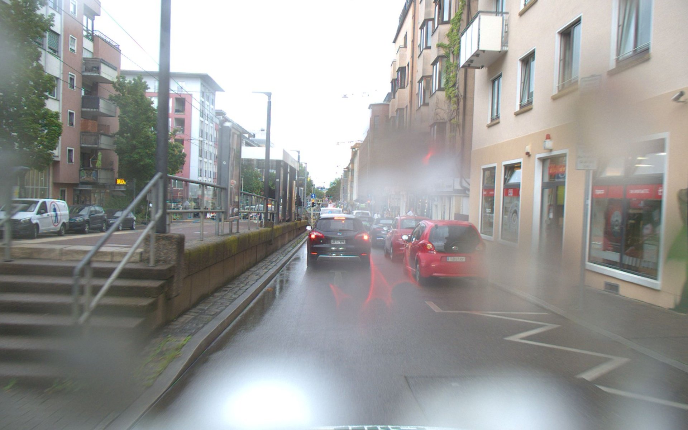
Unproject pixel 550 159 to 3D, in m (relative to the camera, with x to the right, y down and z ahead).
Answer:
(5.54, -1.37, 15.98)

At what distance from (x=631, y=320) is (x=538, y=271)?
23.8 ft

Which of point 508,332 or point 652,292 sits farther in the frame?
point 652,292

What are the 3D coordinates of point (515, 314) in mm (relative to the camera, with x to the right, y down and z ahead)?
(2714, 1613, 9472)

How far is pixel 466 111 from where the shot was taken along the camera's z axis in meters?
27.0

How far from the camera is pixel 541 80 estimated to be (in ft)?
53.6

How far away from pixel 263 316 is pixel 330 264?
264 inches

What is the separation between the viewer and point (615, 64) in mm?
12128

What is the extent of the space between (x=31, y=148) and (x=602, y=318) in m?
33.4

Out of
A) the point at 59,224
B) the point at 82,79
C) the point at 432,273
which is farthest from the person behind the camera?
the point at 82,79

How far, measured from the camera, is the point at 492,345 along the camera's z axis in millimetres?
7217

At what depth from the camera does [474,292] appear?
39.7ft

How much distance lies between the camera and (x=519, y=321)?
8840 millimetres

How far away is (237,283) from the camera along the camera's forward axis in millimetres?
11250

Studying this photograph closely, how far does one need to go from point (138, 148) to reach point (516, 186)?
120ft

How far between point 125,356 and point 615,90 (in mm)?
10774

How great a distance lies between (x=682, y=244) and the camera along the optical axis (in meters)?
9.50

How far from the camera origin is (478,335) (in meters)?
7.69

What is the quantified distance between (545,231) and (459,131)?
37.4 feet

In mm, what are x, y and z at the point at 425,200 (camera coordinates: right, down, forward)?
(4597, -643, 34903)

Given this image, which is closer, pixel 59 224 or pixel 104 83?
pixel 59 224

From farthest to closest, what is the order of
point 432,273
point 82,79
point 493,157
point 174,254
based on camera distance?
point 82,79, point 493,157, point 432,273, point 174,254

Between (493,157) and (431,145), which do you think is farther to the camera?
(431,145)
